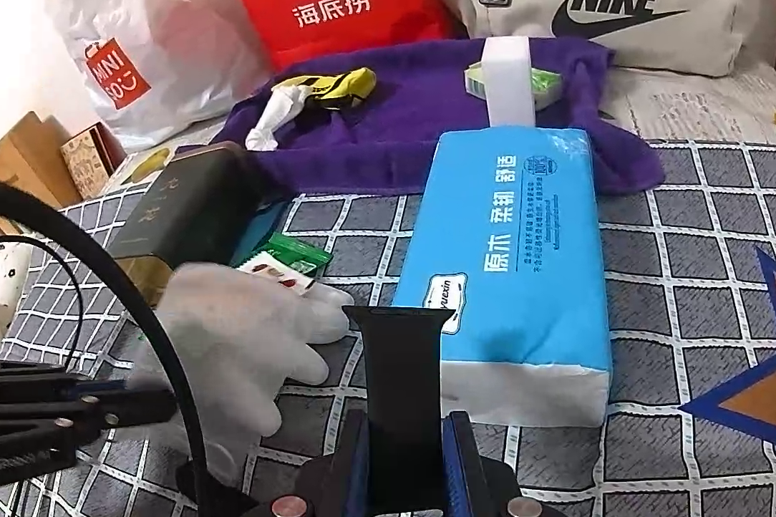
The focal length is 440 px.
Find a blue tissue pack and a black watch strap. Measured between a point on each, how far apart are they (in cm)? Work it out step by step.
Blue tissue pack: at (505, 283), depth ≈ 16.5 cm
Black watch strap: at (401, 369), depth ≈ 11.8 cm
Difference in the image plane ≈ 4.7 cm
Depth difference = 16.5 - 11.8 = 4.7 cm
Total distance = sqrt(difference in the image plane^2 + depth difference^2) = sqrt(4.7^2 + 4.7^2) = 6.6 cm
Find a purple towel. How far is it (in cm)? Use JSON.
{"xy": [412, 126], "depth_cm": 35.2}
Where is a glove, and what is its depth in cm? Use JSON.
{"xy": [248, 341], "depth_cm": 21.0}
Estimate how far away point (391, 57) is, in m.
0.41
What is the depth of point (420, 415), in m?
0.12
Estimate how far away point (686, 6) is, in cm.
28.7
